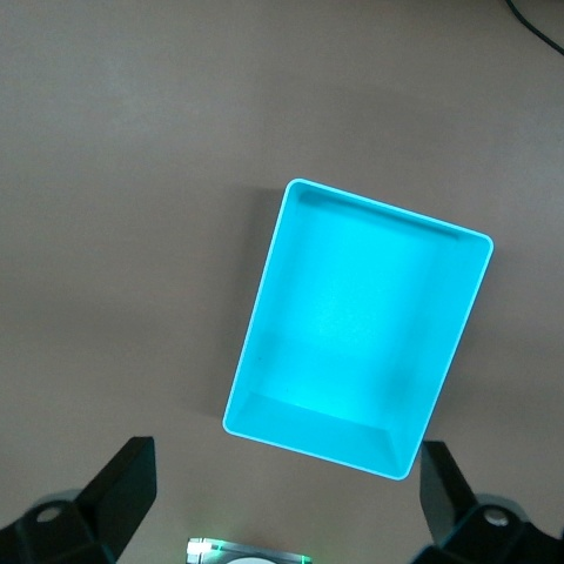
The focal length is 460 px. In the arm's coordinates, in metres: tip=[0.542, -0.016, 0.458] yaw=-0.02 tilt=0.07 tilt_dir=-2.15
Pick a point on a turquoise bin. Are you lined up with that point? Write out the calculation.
Turquoise bin: pixel (460, 323)
Where the gripper would land: (323, 269)
Offset right in the picture ≈ 0.159 m
Offset up in the picture ≈ -0.050 m
Picture right, in the arm's axes = (cos(yaw), sin(yaw)) = (cos(-0.02), sin(-0.02)) = (1.000, -0.020)
Picture up, in the arm's axes = (-sin(yaw), cos(yaw)) = (0.020, 1.000)
Move = offset right × picture right + offset up × picture up = 0.159 × (1.000, -0.020) + (-0.050) × (0.020, 1.000) = (0.158, -0.053) m
New position = tip + move = (0.542, -0.016) + (0.158, -0.053) = (0.700, -0.069) m
Length of the move = √(0.158² + (-0.053)²) = 0.167 m
Lined up (within 0.02 m)? 0.167 ≥ 0.02, so no
